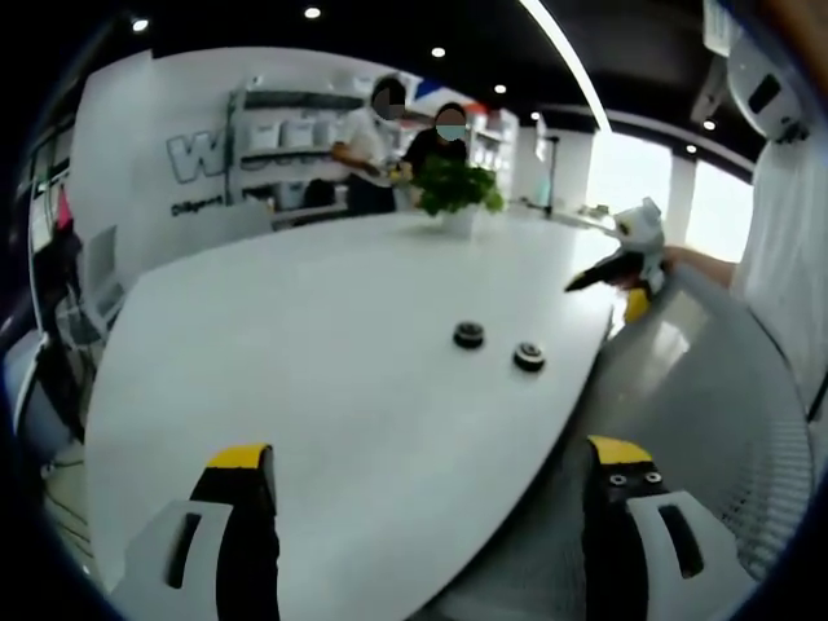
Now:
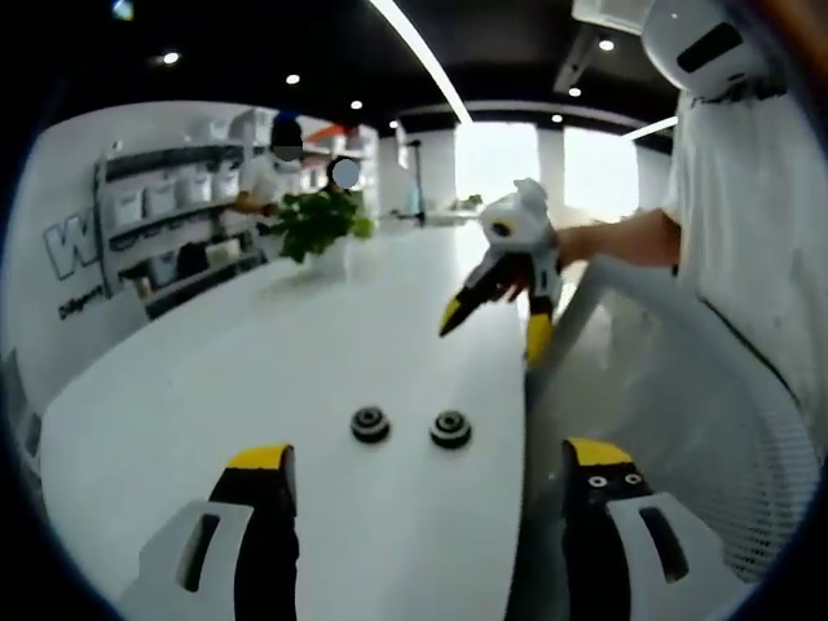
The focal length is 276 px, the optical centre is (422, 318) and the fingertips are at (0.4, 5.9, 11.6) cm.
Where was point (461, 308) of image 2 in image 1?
[584, 278]
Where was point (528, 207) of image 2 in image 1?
[645, 217]
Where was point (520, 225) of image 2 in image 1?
[637, 229]
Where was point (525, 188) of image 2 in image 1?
[646, 203]
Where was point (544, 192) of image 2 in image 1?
[658, 210]
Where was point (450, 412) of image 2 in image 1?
[533, 344]
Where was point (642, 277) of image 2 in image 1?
[705, 282]
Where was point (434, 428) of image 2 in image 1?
[518, 350]
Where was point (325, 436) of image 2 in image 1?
[428, 337]
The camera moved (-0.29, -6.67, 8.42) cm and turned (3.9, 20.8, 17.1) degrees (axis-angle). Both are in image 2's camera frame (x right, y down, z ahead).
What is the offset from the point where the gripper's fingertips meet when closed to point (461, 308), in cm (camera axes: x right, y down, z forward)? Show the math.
Match in image 1: (584, 278)
Lens distortion: too large to triangulate
Depth ≈ 32.0 cm
Right of the camera = (x − centre x) × depth ÷ focal length = (461 − 422) × 32.0 ÷ 276 = 4.5 cm
Down from the camera = (y − centre y) × depth ÷ focal length = (308 − 318) × 32.0 ÷ 276 = -1.2 cm
From the fingertips = (right, down, depth) − fingertips = (4.5, -1.2, 32.0) − (0.4, 5.9, 11.6) = (4.1, -7.1, 20.4) cm
Between the fingers? no
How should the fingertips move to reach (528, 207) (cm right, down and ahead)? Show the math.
Match in image 1: (645, 217)
Lens distortion: too large to triangulate
Depth ≈ 25.9 cm
Right of the camera ≈ 11.1 cm
Down from the camera ≈ -11.6 cm
From the fingertips = (right, down, depth) − fingertips = (11.1, -11.6, 25.9) − (0.4, 5.9, 11.6) = (10.7, -17.5, 14.3) cm
Between the fingers? no
